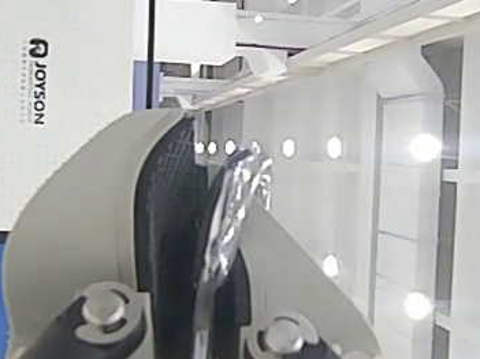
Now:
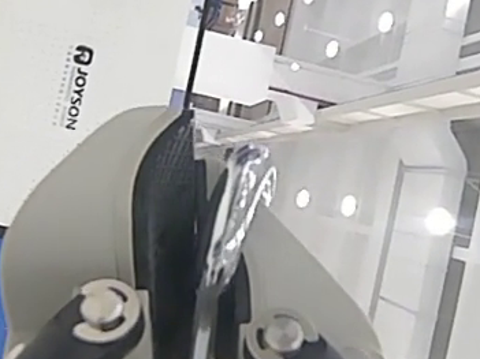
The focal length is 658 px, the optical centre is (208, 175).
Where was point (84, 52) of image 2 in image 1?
[38, 45]
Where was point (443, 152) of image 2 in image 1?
[418, 78]
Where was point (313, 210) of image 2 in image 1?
[301, 158]
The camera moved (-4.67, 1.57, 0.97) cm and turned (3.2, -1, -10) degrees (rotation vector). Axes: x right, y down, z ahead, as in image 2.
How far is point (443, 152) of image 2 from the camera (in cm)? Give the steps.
In image 1: (418, 78)
Lens distortion: small
Without the rotation = (418, 78) rotated by (-3.2, 1, 10) degrees = (440, 153)
Disparity in x = 440 − 443 = -3 px, too small to triangulate
Depth ≈ 1010.6 cm
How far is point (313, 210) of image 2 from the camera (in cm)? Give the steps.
In image 1: (301, 158)
Lens distortion: small
Without the rotation = (301, 158) rotated by (-3.2, 1, 10) degrees = (311, 212)
Disparity in x = 311 − 313 = -2 px, too small to triangulate
Depth ≈ 1288.3 cm
